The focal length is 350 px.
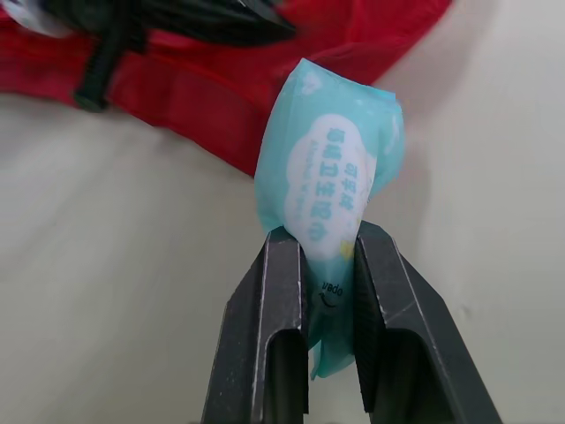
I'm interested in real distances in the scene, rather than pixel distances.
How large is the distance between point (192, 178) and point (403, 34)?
0.398 feet

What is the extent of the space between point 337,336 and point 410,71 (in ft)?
0.50

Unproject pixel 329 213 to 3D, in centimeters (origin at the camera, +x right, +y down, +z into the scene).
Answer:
(1.0, 0.0, 7.3)

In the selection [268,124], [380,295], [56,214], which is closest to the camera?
[380,295]

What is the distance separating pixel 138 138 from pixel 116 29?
0.05 meters

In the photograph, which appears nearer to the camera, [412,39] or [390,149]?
[390,149]

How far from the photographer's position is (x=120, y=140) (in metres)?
0.18

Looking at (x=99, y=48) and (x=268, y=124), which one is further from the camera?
(x=99, y=48)

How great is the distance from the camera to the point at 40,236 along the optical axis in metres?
0.15

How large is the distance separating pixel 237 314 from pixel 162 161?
0.418ft

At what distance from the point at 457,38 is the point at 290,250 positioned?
0.18 m

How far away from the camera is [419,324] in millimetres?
59

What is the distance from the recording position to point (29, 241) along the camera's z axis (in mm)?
154

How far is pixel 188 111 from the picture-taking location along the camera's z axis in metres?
0.18

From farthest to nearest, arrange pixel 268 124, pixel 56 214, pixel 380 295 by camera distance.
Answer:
pixel 56 214 > pixel 268 124 > pixel 380 295

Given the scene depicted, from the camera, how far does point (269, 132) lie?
0.09 metres

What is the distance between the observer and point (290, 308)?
0.198 ft

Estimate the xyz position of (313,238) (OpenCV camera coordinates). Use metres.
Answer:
(0.006, 0.005, 0.072)

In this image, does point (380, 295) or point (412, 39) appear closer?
point (380, 295)

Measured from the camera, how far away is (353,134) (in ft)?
0.28

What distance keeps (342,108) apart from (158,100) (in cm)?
12.8

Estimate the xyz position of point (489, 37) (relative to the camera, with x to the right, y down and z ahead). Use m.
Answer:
(0.112, -0.095, 0.185)

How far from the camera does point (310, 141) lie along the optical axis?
0.08m
